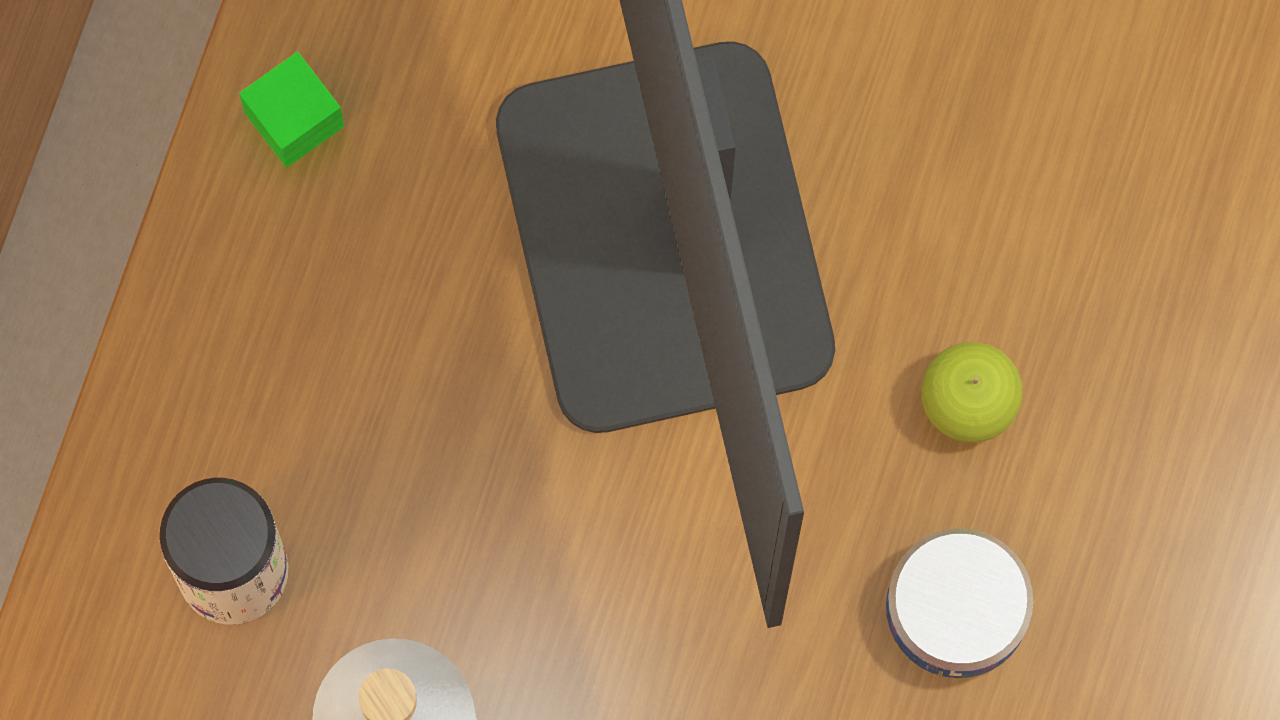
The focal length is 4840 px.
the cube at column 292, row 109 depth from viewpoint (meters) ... 2.89
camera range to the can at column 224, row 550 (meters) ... 2.75
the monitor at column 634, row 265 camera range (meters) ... 2.91
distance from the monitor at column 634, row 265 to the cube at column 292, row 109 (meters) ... 0.22
